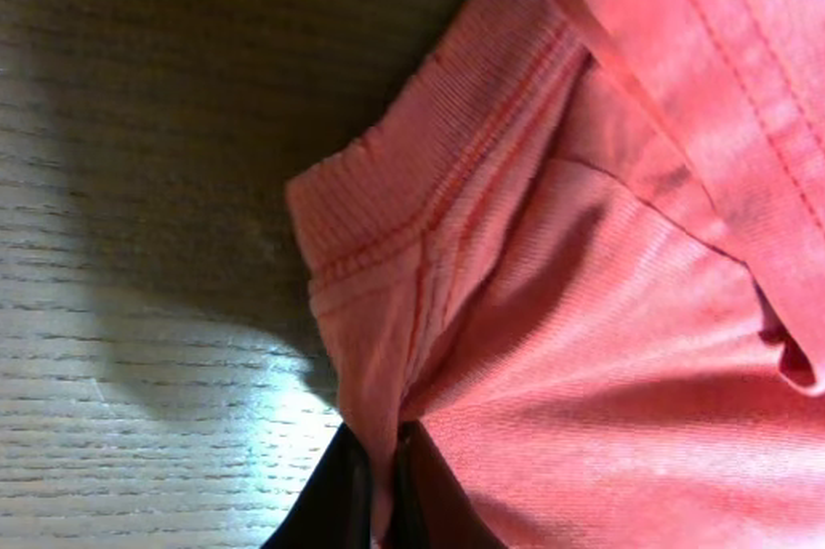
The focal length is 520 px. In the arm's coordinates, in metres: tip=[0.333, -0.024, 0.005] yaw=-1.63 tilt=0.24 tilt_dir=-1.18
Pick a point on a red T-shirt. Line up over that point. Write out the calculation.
Red T-shirt: at (593, 234)
Spot straight below the gripper: (362, 401)
Offset right in the picture ≈ 0.044 m
Offset up in the picture ≈ 0.036 m
Picture right, in the arm's axes = (cos(yaw), sin(yaw)) = (cos(-1.63), sin(-1.63)) = (-0.059, -0.998)
Picture up, in the arm's axes = (-sin(yaw), cos(yaw)) = (0.998, -0.059)
Move = offset right · picture right + offset up · picture up = 0.044 · (-0.059, -0.998) + 0.036 · (0.998, -0.059) = (0.033, -0.046) m
Goal = tip + move = (0.333, -0.024) + (0.033, -0.046) = (0.366, -0.070) m
Length of the move = √(0.033² + (-0.046)²) = 0.057 m
Already lined up (within 0.02 m)? 0.057 ≥ 0.02, so no
